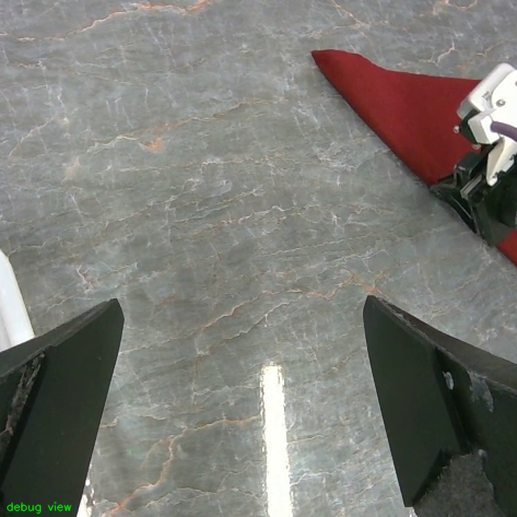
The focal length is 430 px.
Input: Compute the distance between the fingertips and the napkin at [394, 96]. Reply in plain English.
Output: 41.5 cm.
